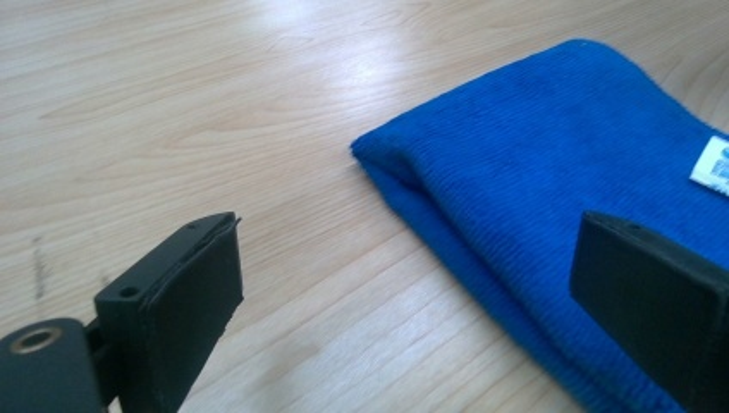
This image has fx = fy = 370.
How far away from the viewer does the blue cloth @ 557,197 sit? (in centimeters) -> 14.7 cm
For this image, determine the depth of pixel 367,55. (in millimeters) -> 235 mm
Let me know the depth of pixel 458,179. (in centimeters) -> 14.3 cm
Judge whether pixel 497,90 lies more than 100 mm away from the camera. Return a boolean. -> true
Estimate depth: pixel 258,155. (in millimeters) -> 181 mm
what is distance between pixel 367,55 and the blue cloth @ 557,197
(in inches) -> 5.8 in
